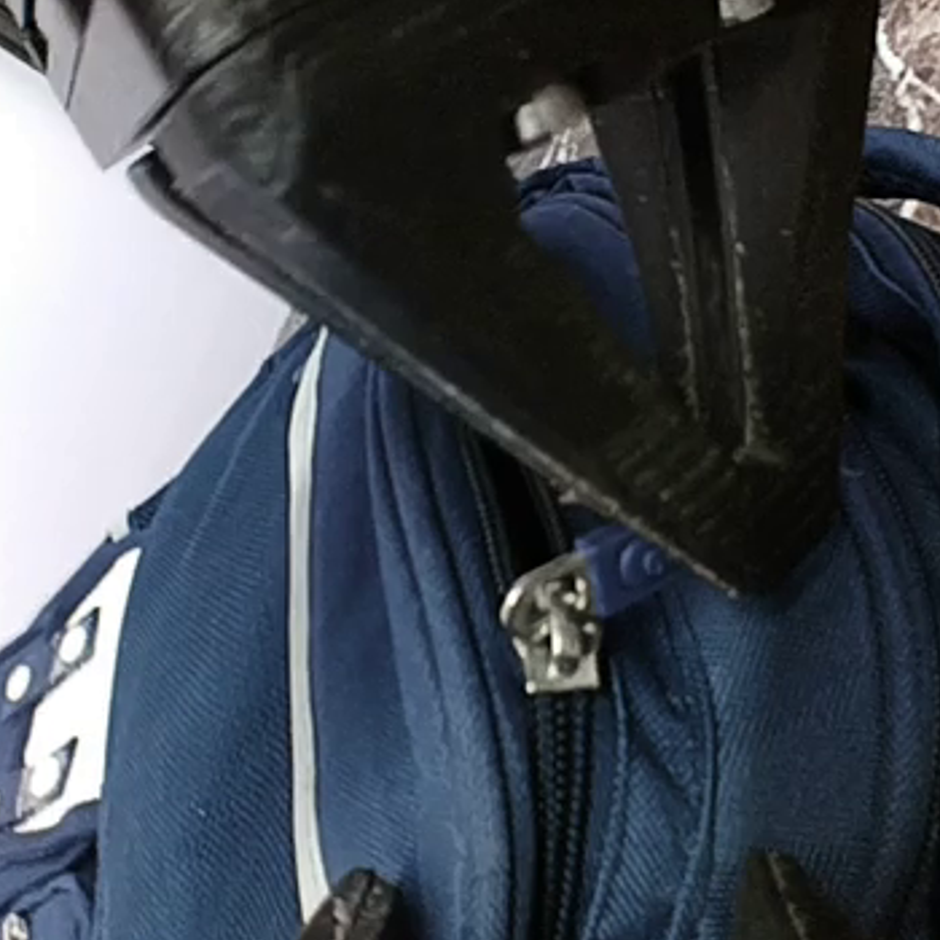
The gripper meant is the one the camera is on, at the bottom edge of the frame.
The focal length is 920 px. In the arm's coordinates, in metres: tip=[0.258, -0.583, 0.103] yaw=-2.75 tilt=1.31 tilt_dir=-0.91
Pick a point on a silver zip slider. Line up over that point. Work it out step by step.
Silver zip slider: at (549, 637)
Going straight down, the gripper lands at: (573, 905)
Gap right in the picture ≈ 0.010 m (as if seen from straight overhead; perspective puts the point's pixel left of the landing spot)
Gap up in the picture ≈ 0.025 m
Picture right, in the arm's axes = (cos(yaw), sin(yaw)) = (cos(-2.75), sin(-2.75)) = (-0.924, -0.382)
Picture up, in the arm's axes = (-sin(yaw), cos(yaw)) = (0.382, -0.924)
Move = gap right × picture right + gap up × picture up = 0.010 × (-0.924, -0.382) + 0.025 × (0.382, -0.924) = (0.000, -0.027) m
Target = tip + move = (0.258, -0.583) + (0.000, -0.027) = (0.258, -0.610) m
Length of the move = √(0.000² + (-0.027)²) = 0.027 m
Lined up before moving (within 0.02 m)? 0.027 ≥ 0.02, so no
